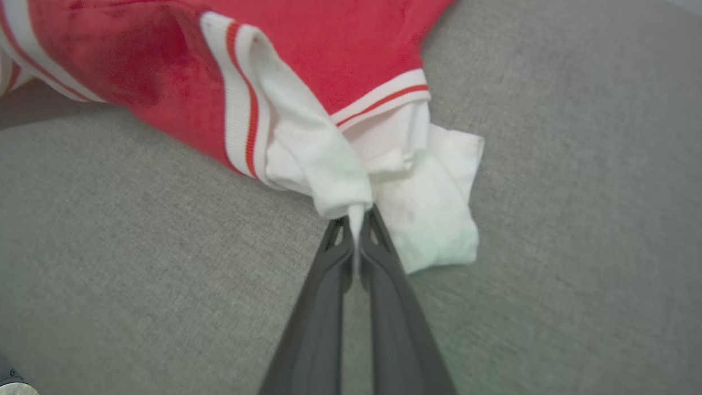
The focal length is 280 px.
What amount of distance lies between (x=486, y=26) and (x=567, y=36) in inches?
2.77

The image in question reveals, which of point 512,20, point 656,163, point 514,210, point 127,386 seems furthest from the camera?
point 512,20

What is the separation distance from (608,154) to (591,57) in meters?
0.089

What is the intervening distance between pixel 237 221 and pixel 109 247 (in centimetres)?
6.0

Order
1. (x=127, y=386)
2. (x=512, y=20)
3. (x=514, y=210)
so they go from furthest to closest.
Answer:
(x=512, y=20) > (x=514, y=210) > (x=127, y=386)

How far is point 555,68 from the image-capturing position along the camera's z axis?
18.5cm

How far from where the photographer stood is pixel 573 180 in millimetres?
153

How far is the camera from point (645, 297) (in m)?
0.131

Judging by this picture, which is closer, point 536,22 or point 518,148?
point 518,148

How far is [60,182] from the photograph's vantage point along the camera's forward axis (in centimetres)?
13.3

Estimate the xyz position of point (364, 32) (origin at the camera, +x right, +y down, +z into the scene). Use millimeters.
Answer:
(8, -99, 163)

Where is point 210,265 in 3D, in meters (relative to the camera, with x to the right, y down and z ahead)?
(-0.063, 0.031, 0.125)

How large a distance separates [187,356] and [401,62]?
17.7 cm

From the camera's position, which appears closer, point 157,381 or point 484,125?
point 157,381

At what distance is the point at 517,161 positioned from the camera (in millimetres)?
153

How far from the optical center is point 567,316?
0.411 ft

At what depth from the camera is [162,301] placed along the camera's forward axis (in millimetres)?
120

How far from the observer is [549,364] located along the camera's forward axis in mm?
118

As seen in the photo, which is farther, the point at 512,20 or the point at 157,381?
the point at 512,20

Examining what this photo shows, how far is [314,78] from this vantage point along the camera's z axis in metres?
0.151

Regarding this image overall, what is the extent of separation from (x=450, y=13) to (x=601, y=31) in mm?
138

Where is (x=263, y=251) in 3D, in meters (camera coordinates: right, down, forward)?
(-0.040, 0.025, 0.128)

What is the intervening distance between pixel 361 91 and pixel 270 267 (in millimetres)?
100
